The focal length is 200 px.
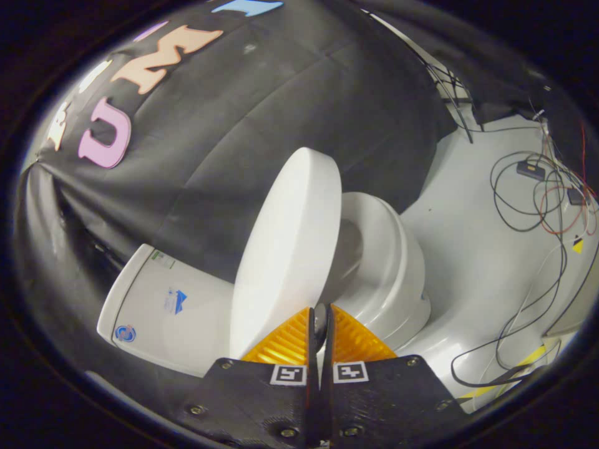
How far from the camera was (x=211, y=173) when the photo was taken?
535 millimetres

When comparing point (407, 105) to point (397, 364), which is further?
point (407, 105)

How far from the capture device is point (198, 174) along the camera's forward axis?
20.91 inches

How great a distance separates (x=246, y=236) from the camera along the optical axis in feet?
2.176

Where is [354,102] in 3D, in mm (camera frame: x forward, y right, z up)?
(461, 143, 395)

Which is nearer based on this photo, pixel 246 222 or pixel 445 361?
pixel 445 361

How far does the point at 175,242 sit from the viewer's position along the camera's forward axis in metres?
0.634

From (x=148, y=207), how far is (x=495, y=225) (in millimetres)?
1016

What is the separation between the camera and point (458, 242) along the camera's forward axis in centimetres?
40.0

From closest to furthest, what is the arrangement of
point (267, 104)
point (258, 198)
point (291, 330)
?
point (291, 330) < point (267, 104) < point (258, 198)

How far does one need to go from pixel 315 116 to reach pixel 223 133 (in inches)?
9.92

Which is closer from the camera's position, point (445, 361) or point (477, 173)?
point (445, 361)

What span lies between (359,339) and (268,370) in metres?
0.051

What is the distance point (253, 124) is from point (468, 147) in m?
0.750

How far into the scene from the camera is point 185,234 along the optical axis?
0.625 metres

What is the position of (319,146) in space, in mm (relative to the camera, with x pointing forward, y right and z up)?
(528, 52, 250)

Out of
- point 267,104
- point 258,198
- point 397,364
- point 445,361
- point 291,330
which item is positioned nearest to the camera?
point 397,364

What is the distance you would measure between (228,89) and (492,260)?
802 millimetres

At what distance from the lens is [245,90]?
0.413m

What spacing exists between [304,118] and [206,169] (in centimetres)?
31.3

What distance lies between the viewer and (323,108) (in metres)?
0.464

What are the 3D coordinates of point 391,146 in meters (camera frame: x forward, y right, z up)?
(0.543, 0.276, 0.280)

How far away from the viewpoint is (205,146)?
0.490 meters
